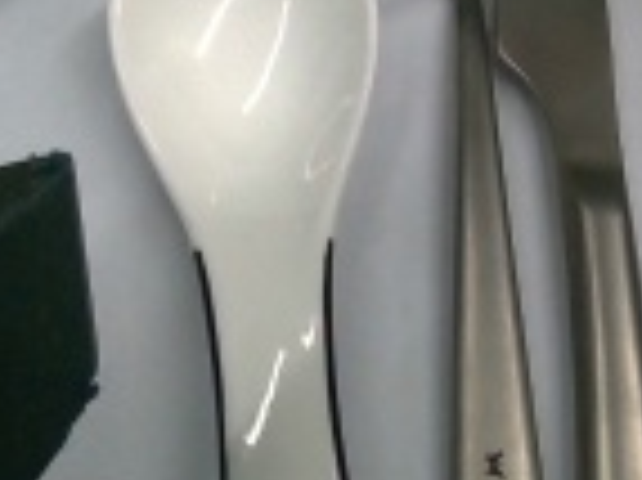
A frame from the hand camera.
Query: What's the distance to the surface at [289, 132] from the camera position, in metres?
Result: 0.149 metres
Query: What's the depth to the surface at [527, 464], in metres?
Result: 0.128 metres
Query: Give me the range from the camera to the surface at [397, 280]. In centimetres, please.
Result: 14.7 centimetres
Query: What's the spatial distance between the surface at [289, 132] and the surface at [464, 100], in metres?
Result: 0.031 metres
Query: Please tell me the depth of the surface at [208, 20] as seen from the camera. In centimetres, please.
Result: 15.7 centimetres
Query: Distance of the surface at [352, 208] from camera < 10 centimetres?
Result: no
